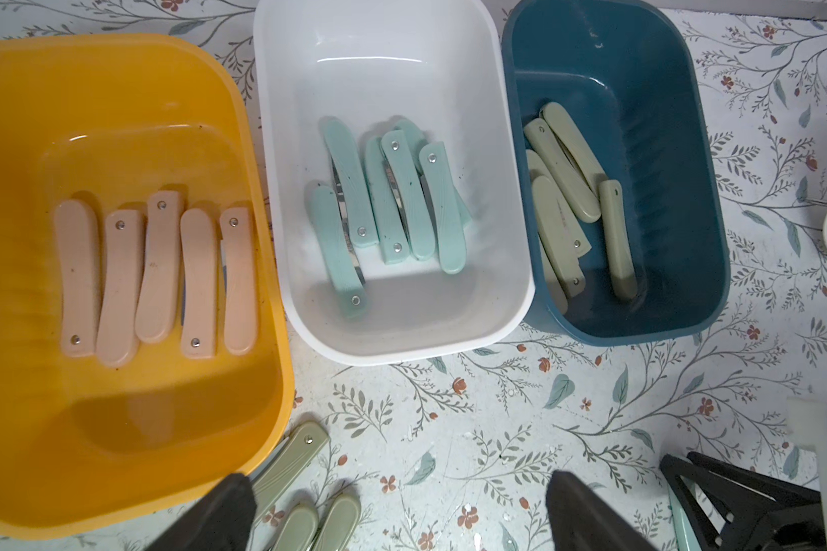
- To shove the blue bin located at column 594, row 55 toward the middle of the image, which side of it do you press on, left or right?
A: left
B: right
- B
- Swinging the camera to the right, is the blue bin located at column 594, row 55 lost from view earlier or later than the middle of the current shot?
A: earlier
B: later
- B
